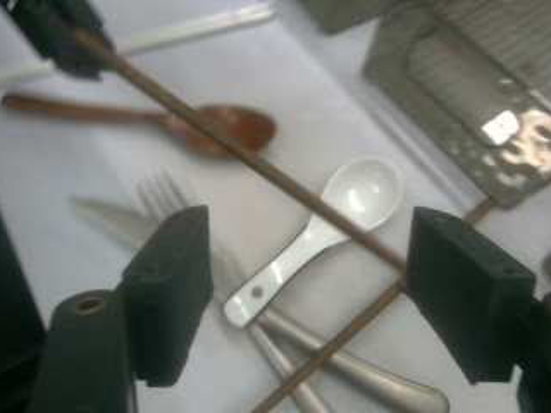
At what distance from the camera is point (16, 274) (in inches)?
8.66

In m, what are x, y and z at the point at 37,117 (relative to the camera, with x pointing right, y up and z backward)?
(-0.160, 0.059, -0.249)

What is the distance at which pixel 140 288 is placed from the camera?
0.216 feet

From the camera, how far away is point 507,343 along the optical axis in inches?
2.76

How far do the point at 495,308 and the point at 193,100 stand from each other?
0.792ft

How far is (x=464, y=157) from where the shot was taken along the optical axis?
0.819 ft

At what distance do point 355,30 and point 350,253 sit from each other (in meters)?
0.198

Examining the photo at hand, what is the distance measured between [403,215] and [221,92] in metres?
0.155

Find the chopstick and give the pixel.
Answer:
(195, 124)

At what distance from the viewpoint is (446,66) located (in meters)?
0.225

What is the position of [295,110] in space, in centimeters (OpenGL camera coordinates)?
(1.4, 6.9, -27.1)

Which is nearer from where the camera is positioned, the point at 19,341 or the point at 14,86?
the point at 19,341

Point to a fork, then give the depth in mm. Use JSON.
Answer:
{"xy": [160, 195], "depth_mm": 233}

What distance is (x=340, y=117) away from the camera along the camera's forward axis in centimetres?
27.1

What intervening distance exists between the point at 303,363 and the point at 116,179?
157 mm

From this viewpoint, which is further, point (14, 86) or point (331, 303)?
point (14, 86)

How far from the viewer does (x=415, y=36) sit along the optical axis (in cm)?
23.2

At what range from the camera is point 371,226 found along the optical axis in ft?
0.730

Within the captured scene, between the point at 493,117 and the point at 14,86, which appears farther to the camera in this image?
the point at 14,86
